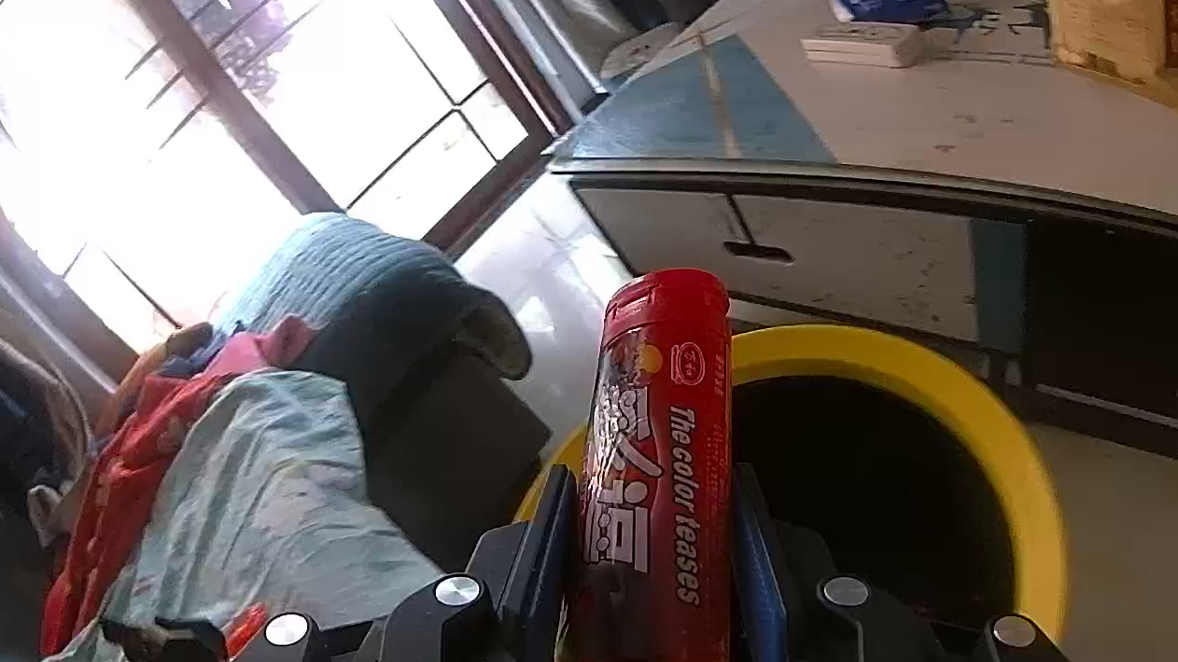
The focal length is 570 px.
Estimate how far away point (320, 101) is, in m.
1.489
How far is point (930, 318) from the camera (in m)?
0.626
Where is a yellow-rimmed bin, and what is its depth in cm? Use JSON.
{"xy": [1020, 439], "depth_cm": 20.4}
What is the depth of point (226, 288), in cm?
139.6
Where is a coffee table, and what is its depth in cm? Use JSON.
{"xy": [936, 122], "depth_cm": 49.1}
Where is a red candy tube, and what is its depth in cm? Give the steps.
Pixel: (656, 476)
Edge pixels: (580, 471), (732, 485)
Span in pixels = √((732 − 580)² + (485 − 471)²) = 153 px
Physical span ≈ 3.1 cm
Depth = focal length × physical span ÷ span in pixels = 570 × 3.1 ÷ 153 = 11.5 cm
